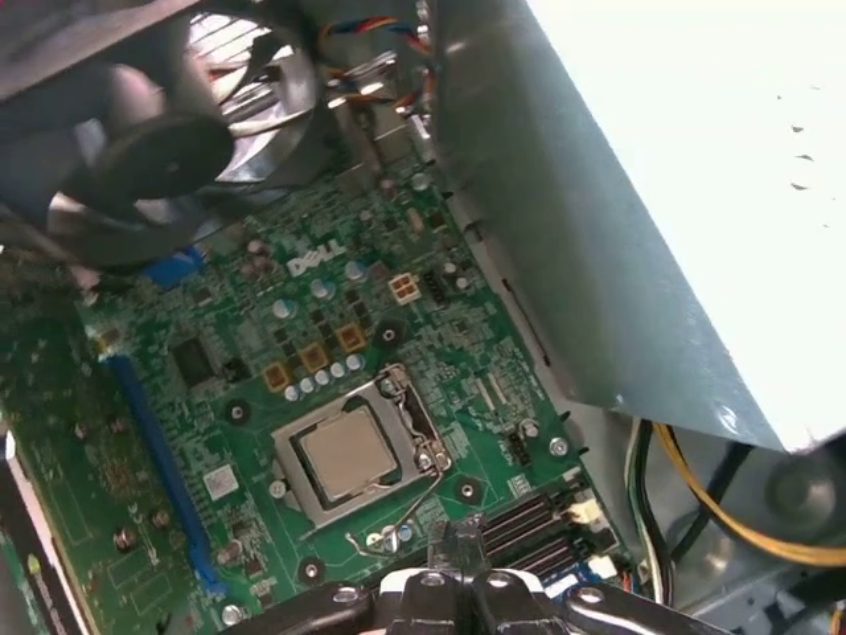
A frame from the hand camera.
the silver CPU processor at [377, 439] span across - 0.045 m
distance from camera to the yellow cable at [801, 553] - 0.169 m
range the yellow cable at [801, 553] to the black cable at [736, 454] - 0.068 m
